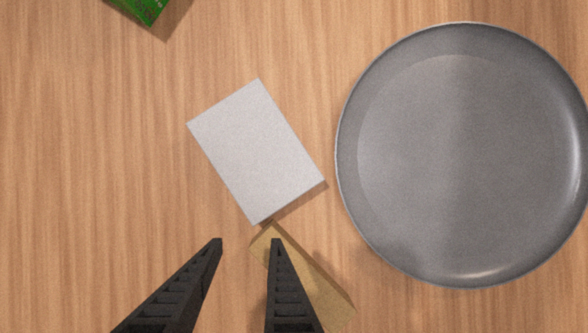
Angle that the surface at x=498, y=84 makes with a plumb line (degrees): 90
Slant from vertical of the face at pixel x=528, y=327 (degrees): 90
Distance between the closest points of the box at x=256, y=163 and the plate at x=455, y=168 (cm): 1
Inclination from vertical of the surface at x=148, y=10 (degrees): 0
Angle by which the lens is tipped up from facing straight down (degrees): 2
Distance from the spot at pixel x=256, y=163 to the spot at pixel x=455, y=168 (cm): 16
